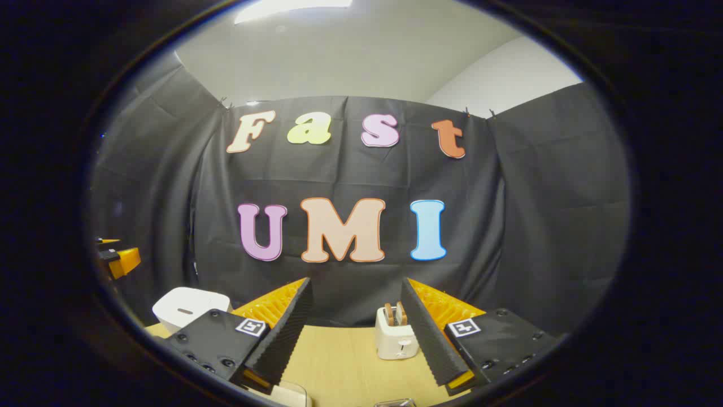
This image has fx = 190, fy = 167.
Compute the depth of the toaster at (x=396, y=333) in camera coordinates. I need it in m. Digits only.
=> 0.369
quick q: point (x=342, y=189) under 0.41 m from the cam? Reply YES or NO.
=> NO
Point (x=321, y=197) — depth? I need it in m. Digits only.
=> 0.755
